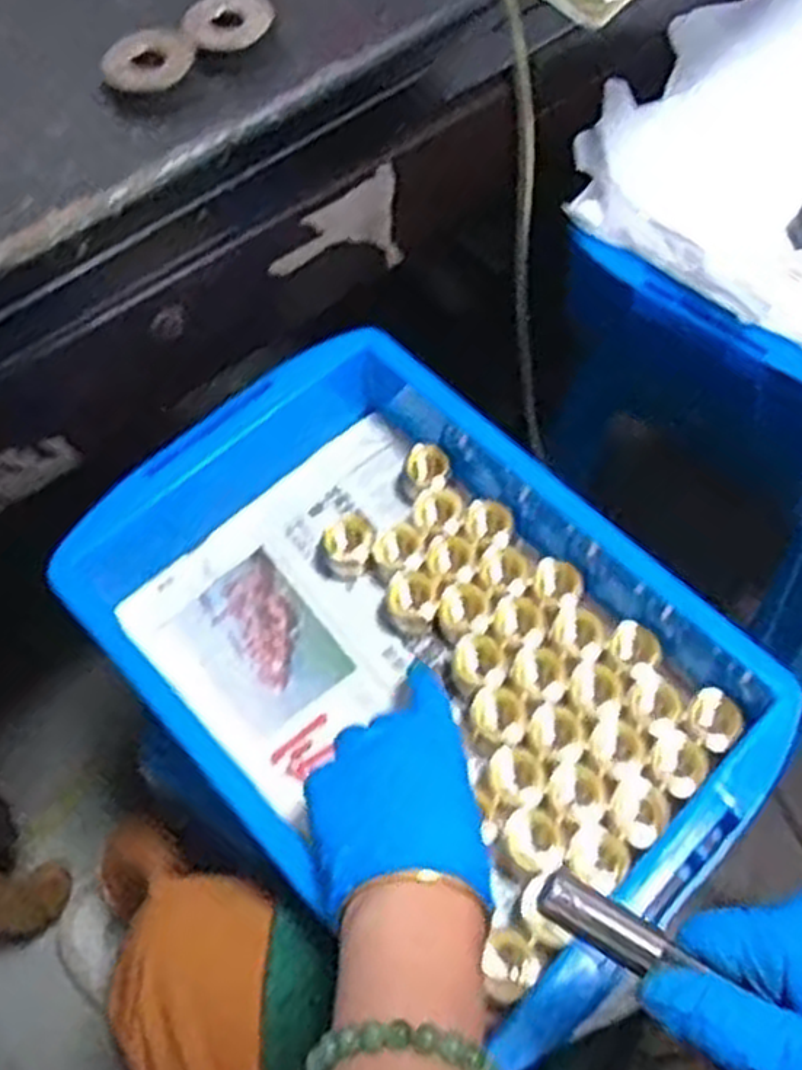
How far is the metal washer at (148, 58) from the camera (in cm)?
44.7
